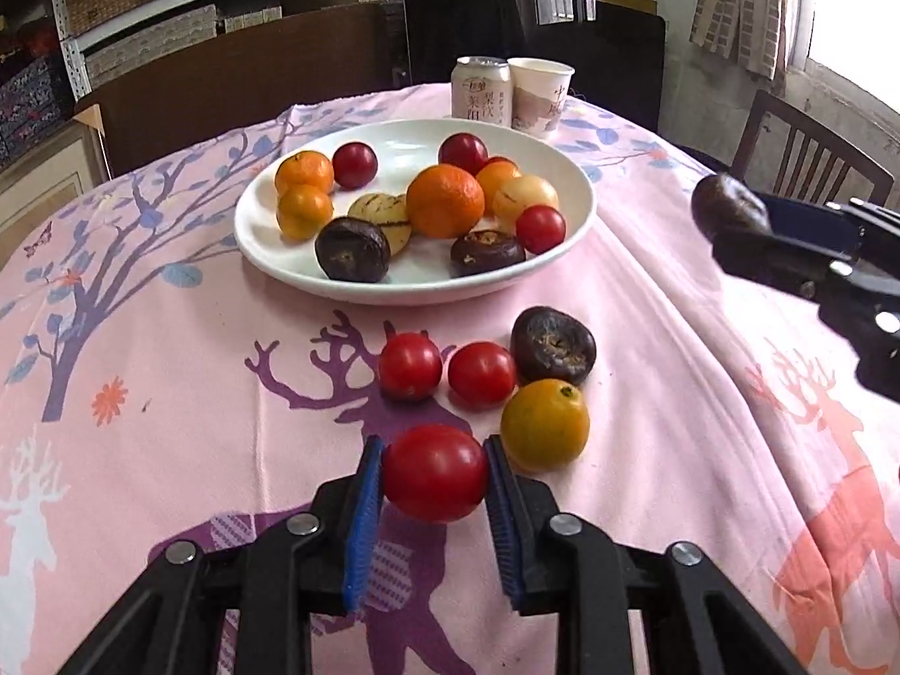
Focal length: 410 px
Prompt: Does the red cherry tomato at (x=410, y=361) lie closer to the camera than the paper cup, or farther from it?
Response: closer

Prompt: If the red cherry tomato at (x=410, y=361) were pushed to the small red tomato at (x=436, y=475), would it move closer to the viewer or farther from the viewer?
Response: closer

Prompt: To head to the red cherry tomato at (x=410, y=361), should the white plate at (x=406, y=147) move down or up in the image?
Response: down

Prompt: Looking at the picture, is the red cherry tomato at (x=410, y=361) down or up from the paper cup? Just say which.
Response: down

